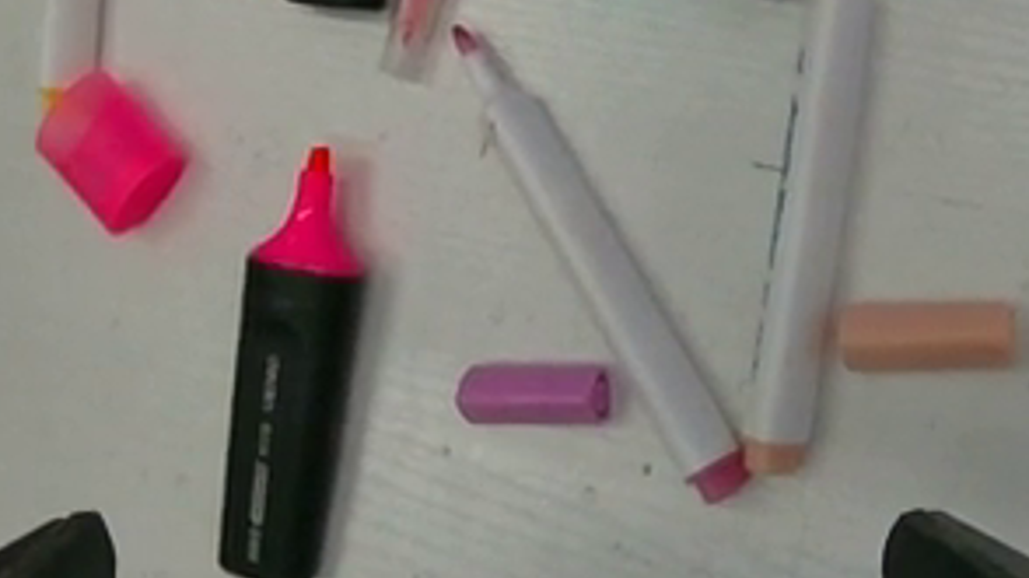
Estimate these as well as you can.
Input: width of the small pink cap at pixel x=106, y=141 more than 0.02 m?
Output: yes
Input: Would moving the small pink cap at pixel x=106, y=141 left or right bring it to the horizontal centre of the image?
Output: right
